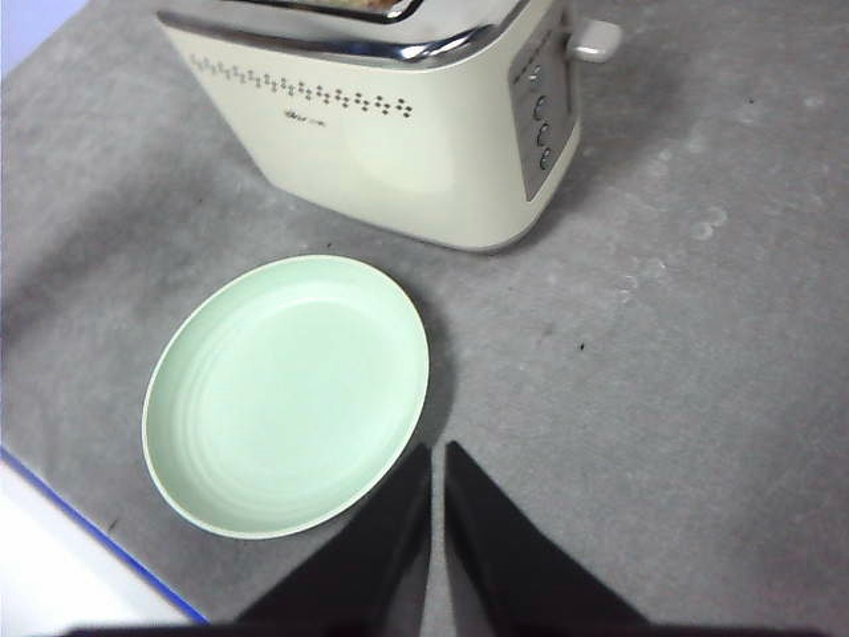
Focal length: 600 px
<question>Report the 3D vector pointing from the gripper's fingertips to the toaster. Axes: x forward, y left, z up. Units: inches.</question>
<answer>[7.9, 0.4, 5.4]</answer>
